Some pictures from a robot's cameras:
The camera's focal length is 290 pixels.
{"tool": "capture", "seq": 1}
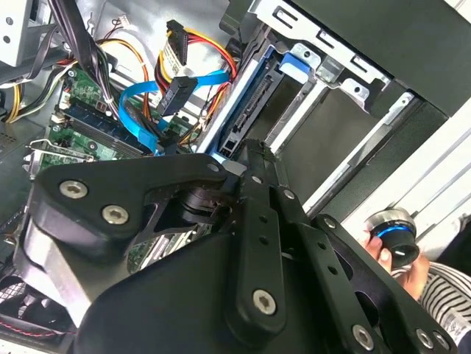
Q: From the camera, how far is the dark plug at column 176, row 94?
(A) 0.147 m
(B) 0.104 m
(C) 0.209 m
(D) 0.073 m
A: (A)
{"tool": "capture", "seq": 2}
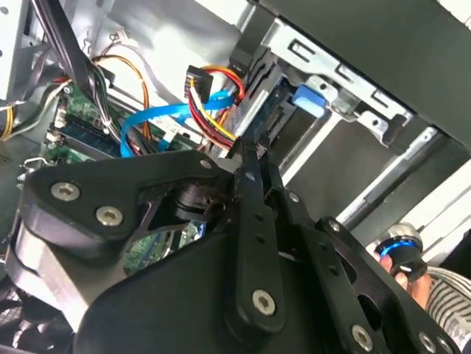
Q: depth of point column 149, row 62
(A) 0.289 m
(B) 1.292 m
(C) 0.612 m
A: (A)
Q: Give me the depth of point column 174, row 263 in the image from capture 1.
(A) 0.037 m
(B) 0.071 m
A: (B)
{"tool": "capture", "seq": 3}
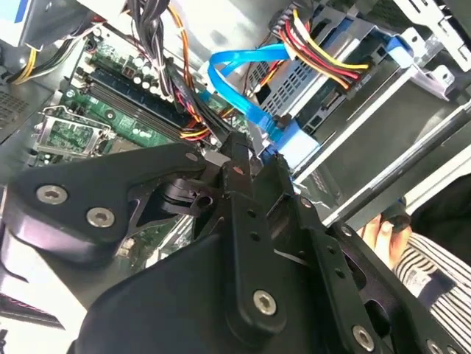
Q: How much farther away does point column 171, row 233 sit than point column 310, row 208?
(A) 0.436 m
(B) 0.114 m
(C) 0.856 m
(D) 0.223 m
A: (D)
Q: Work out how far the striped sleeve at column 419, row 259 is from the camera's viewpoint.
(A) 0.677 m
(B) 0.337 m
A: (A)
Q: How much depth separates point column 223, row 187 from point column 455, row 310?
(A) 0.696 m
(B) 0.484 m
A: (B)
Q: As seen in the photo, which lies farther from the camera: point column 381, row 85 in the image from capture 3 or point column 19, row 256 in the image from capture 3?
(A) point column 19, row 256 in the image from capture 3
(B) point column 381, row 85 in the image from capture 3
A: (B)
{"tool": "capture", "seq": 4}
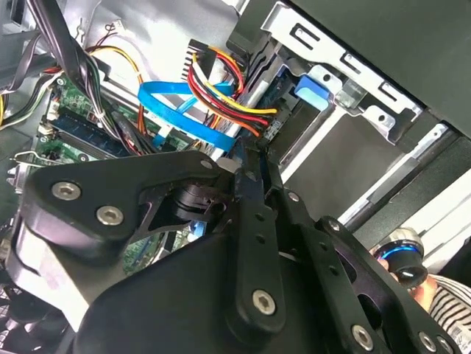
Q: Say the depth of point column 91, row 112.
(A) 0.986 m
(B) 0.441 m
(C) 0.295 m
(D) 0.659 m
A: (C)
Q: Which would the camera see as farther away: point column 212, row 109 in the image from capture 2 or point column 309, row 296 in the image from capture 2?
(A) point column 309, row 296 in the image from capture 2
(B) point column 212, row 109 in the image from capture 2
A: (B)
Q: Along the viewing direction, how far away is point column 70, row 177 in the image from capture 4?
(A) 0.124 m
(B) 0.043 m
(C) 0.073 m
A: (C)
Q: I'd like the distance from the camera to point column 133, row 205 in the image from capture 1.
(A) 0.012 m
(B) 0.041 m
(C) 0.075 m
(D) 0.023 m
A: (C)
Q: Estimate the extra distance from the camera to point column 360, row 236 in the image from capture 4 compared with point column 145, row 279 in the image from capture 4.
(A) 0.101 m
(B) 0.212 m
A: (A)
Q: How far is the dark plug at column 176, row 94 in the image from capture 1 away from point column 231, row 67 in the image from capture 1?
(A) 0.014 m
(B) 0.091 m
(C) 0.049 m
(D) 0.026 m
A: (B)
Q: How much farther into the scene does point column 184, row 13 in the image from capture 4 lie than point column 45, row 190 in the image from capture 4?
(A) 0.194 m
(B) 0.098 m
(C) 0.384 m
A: (A)
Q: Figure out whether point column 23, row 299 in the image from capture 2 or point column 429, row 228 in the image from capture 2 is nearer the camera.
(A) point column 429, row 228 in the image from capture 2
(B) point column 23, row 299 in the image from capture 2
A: (B)
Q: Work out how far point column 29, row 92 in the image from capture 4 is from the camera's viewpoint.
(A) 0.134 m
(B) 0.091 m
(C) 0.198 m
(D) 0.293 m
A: (D)
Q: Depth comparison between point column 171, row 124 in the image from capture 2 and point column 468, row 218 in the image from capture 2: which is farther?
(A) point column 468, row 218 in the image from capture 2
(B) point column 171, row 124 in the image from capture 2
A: (A)
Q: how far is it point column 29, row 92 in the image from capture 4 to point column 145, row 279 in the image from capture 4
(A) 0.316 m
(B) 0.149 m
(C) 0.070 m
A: (A)
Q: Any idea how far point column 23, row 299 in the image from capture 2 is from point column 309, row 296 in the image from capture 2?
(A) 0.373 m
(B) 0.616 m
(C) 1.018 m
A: (A)
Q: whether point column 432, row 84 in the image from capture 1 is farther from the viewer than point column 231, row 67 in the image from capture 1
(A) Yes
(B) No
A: (B)
